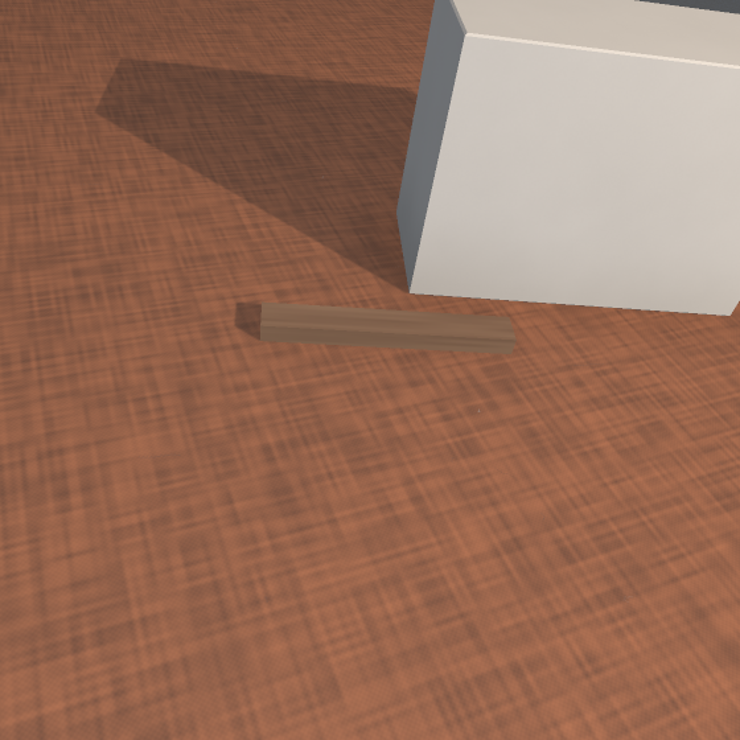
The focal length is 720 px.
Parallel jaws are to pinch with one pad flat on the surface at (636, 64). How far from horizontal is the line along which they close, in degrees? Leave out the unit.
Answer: 1
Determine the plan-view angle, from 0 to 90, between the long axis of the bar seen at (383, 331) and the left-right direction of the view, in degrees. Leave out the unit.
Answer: 4
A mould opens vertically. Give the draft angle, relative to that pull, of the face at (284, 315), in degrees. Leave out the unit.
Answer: 90
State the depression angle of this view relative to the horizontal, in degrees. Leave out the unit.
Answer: 43
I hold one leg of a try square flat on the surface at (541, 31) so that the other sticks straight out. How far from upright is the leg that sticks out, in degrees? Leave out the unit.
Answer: 0
